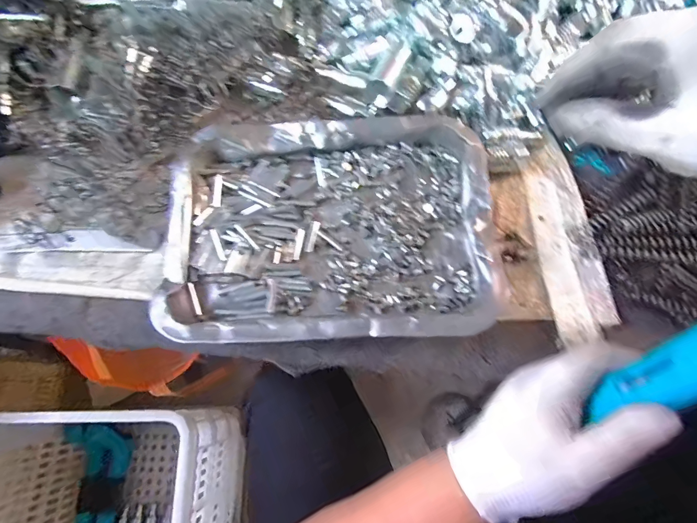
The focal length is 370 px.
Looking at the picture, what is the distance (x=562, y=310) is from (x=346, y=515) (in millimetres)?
231

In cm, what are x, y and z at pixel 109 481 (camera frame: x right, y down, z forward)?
(-50.2, 46.2, 78.3)

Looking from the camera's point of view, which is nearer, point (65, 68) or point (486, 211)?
point (486, 211)

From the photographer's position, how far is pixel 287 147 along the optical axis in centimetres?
32.7

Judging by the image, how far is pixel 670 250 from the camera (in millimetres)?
273

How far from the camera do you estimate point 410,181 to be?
1.031ft

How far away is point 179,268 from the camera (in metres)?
0.29

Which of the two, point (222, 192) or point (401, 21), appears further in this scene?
point (401, 21)

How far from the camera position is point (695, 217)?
0.28 metres

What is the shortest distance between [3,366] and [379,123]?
35.30 inches

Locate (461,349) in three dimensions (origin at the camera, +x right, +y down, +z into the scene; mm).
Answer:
(85, 66, 280)

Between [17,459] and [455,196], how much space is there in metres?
0.86

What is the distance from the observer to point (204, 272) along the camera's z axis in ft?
0.96

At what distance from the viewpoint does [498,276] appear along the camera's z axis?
0.26 metres

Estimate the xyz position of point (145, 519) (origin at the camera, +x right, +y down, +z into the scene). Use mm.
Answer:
(-421, 533, 771)

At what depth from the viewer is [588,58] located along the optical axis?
0.625 ft

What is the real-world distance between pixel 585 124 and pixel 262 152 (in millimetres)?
242

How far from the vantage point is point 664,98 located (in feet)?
0.58

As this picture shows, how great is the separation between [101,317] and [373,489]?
0.868 ft

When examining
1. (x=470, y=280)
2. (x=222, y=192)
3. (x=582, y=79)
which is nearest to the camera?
(x=582, y=79)

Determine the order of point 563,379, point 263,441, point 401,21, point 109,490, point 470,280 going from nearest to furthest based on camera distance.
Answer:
point 563,379 → point 470,280 → point 401,21 → point 263,441 → point 109,490

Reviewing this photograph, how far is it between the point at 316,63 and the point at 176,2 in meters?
0.14

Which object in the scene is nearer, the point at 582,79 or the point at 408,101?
the point at 582,79
